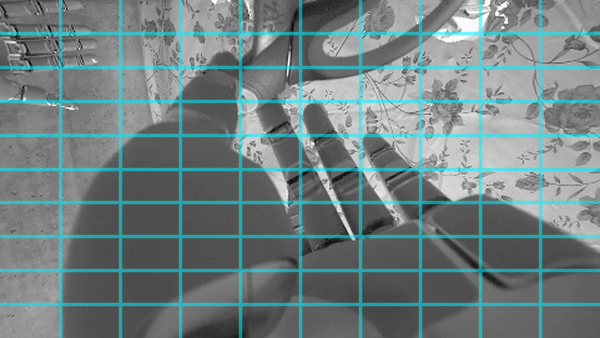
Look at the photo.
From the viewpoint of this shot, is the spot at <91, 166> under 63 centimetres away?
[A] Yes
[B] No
B
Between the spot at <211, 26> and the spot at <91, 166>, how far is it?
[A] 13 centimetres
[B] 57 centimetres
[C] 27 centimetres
B
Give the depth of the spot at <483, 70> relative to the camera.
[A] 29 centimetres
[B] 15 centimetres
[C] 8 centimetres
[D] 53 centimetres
D
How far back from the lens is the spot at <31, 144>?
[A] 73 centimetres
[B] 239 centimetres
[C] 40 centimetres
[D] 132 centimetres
A
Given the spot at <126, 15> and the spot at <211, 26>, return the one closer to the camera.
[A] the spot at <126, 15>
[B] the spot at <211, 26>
B
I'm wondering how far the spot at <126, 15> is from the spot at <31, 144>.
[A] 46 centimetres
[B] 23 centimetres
A
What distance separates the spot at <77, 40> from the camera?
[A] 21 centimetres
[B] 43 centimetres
B
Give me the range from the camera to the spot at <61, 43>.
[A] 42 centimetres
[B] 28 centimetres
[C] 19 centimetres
A
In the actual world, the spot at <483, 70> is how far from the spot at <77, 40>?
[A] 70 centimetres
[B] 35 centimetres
A
